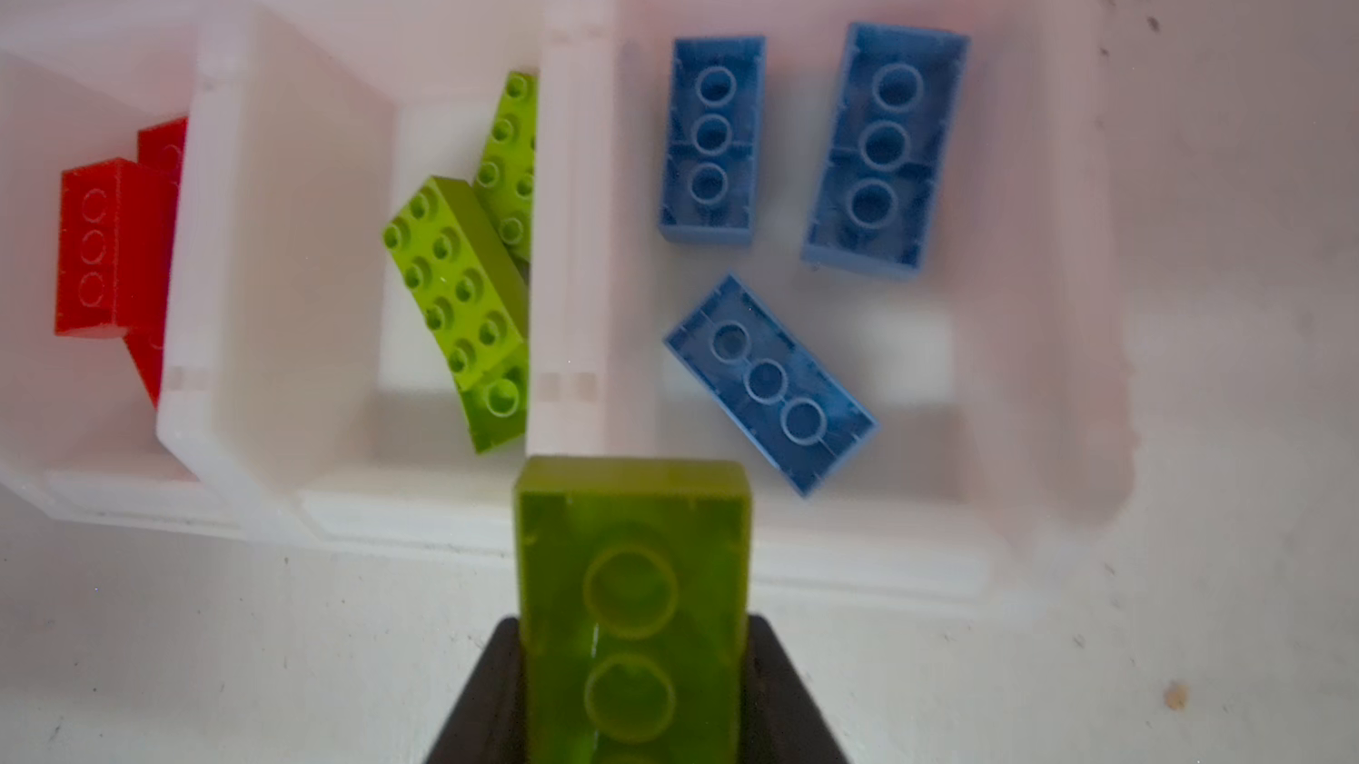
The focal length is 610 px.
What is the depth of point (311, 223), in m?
0.224
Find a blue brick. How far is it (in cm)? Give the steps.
Location: (802, 418)
Edges: (734, 420), (806, 350)
Apparent size = sqrt((806 - 734)^2 + (420 - 350)^2) = 100 px
True size ≈ 3.1 cm
Depth = focal length * true size / apparent size = 610 * 3.1 / 100 = 18.9 cm
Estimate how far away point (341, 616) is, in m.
0.251
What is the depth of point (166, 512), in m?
0.233
